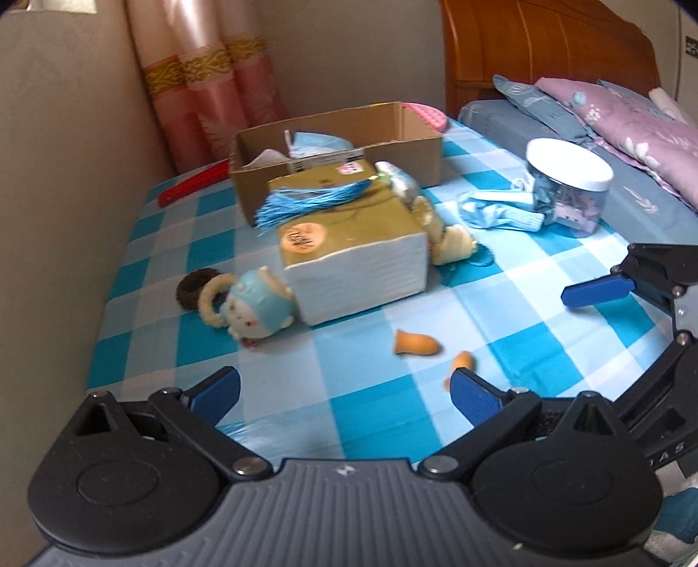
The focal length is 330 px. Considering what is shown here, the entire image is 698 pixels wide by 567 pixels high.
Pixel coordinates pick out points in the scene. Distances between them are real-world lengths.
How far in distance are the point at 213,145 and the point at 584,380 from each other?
66.3cm

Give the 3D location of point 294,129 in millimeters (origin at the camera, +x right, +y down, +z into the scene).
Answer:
(-67, -217, 388)

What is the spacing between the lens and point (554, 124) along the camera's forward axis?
0.750 m

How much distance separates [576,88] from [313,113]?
0.943m

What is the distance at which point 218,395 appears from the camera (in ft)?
0.386

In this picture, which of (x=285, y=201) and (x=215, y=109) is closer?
(x=285, y=201)

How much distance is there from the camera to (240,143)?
379mm

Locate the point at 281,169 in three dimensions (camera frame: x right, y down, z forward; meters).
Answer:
(-0.062, -0.120, 0.295)

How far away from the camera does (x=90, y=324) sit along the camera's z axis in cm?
25.3

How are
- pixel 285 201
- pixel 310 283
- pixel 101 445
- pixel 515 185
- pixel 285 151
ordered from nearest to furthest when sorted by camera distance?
pixel 101 445, pixel 310 283, pixel 285 201, pixel 515 185, pixel 285 151

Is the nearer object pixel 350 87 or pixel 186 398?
pixel 186 398

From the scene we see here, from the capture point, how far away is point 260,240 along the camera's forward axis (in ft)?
1.051

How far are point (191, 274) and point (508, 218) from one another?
0.303m

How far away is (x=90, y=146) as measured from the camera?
28.7 cm

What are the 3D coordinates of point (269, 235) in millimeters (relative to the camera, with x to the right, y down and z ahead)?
(-77, -59, 323)

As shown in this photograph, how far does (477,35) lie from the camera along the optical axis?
0.816 meters

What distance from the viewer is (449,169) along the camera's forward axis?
1.255 feet

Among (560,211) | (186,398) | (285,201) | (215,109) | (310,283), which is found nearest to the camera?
(186,398)

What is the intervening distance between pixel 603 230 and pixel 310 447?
1.176ft

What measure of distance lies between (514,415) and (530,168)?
0.286 meters

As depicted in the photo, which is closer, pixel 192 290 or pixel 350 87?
pixel 192 290

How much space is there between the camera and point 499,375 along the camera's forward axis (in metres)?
0.188

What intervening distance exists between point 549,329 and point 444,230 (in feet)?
0.372
